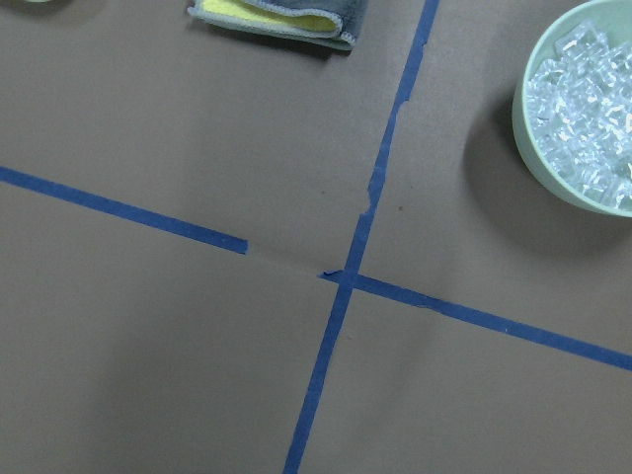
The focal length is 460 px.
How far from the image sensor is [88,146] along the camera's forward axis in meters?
0.314

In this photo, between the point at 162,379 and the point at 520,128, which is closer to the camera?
the point at 520,128

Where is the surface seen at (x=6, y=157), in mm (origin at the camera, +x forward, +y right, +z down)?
(311, -213, -53)

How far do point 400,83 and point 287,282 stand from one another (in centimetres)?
16.1

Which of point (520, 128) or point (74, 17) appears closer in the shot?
point (520, 128)

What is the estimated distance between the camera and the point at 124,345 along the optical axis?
30.2 centimetres

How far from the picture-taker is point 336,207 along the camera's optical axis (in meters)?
0.314

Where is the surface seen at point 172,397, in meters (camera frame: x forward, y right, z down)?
(0.300, -0.095, 0.106)

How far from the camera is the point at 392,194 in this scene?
1.038 ft

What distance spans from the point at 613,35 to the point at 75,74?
0.361 m

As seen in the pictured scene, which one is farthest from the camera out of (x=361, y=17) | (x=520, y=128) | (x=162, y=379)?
(x=361, y=17)

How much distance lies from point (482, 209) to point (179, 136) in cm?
21.6

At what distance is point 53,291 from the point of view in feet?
0.997

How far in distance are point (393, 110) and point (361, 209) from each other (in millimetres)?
75

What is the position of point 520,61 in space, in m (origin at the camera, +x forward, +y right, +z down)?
(0.328, 0.146, -0.125)

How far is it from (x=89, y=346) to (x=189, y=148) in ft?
0.484

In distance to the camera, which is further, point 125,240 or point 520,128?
point 125,240

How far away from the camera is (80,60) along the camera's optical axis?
319mm

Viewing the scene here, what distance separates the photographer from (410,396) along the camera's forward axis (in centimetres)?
30.4

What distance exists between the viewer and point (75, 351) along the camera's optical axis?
301mm

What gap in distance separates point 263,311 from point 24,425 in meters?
0.171

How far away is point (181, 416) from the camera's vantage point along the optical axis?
0.299 m

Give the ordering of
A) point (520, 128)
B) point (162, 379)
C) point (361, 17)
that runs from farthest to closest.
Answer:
point (361, 17) > point (162, 379) > point (520, 128)
